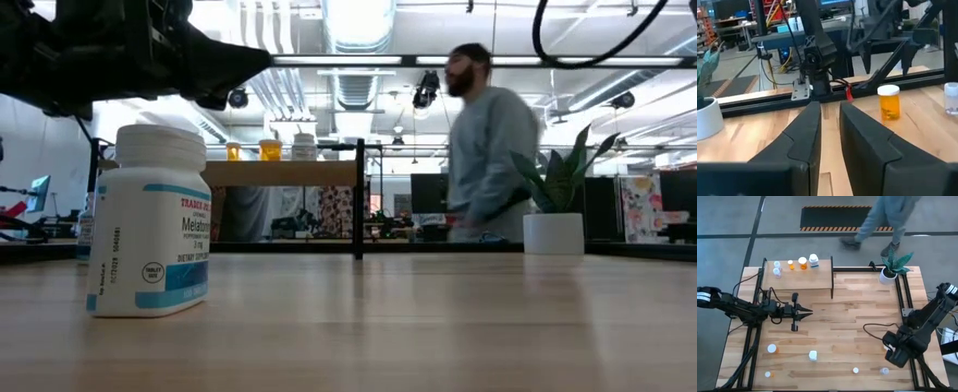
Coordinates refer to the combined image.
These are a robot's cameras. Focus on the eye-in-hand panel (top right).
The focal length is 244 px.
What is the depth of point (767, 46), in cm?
112.4
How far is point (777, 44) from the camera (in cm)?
109.7
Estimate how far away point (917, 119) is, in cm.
50.3
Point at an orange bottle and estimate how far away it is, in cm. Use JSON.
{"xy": [889, 101], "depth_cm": 51.2}
